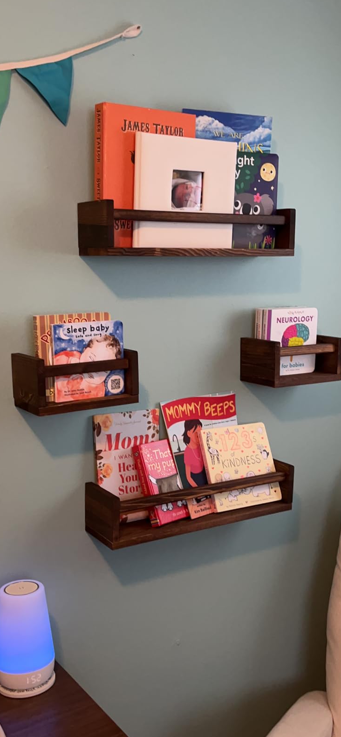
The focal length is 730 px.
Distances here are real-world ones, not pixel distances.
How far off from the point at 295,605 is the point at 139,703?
1.76 feet

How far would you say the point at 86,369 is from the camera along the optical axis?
141 cm

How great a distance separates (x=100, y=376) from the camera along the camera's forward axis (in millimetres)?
1467

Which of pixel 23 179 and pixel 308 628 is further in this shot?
pixel 308 628

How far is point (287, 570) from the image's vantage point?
2.01 meters

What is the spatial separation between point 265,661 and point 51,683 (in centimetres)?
77

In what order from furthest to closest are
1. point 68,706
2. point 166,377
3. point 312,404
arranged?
point 312,404 > point 166,377 > point 68,706

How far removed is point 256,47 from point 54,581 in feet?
4.32

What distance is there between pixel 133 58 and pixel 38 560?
3.56ft

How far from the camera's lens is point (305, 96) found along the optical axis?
1.84m

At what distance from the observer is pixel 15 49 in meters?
1.38

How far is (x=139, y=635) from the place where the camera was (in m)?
1.72

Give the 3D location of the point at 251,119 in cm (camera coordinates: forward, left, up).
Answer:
(166, -19, 57)

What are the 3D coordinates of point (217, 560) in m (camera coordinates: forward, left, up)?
(1.85, -0.12, -0.49)

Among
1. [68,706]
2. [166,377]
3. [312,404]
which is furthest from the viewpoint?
[312,404]

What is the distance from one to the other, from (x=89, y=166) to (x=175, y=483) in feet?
2.32

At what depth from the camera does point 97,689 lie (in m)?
1.66

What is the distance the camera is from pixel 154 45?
1562mm

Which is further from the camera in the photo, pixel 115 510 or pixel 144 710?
pixel 144 710

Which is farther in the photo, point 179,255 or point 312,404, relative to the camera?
point 312,404

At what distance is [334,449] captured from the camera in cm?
207

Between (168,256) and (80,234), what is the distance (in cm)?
20

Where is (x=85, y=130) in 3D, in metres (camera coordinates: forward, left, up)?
(1.49, 0.17, 0.49)
